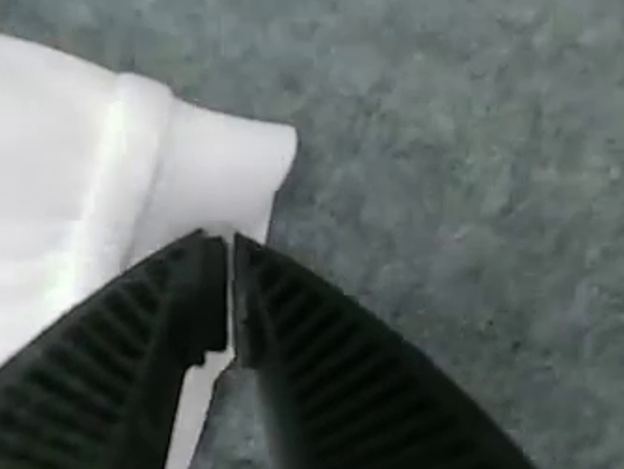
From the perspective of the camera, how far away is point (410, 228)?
5.05 inches

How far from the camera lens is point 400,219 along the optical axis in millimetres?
127

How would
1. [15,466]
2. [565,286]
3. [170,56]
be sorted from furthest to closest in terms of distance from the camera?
[565,286]
[170,56]
[15,466]

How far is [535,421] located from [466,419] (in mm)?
56

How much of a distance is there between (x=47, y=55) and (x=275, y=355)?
1.92 inches

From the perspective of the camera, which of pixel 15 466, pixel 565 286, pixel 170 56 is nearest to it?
pixel 15 466

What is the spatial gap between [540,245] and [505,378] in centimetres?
2.3

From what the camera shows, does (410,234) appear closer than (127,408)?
No

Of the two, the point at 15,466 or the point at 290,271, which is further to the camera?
the point at 290,271

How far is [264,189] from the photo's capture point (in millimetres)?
120

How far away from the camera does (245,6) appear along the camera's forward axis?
0.366ft

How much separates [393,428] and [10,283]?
0.191 ft

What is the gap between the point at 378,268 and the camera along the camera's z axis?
0.130m

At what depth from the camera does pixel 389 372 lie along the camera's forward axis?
10.1 centimetres

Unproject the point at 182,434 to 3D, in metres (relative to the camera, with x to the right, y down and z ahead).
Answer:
(-0.020, 0.030, 0.133)

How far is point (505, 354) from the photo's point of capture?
14.0 cm

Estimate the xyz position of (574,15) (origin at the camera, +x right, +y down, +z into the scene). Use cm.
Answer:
(3.7, -3.1, 12.0)

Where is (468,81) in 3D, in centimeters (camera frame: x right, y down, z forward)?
(2.2, -2.2, 12.1)

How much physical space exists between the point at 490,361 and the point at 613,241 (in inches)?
1.06

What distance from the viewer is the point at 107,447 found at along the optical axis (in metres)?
0.089

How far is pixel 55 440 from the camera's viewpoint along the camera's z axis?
0.089 m

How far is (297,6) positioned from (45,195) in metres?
0.043

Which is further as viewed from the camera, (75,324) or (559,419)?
(559,419)
